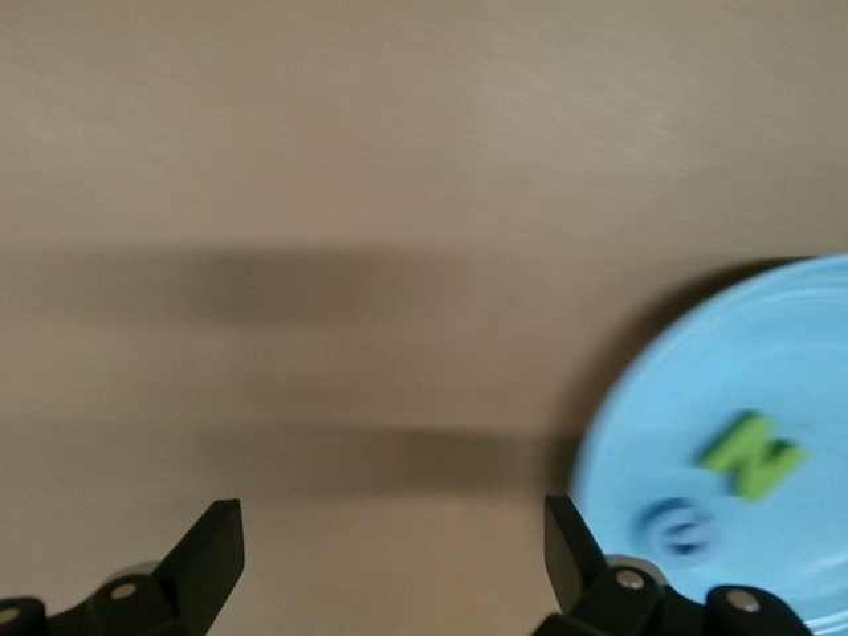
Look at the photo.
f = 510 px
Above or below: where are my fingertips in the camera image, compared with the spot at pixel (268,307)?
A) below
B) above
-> A
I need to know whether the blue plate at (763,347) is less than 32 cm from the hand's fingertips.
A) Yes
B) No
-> A
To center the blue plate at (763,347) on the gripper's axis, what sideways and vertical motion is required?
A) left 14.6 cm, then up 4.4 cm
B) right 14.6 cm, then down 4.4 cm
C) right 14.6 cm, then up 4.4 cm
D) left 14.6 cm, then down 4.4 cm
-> C
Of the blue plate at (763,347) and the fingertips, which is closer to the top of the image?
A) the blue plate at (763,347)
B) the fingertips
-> A
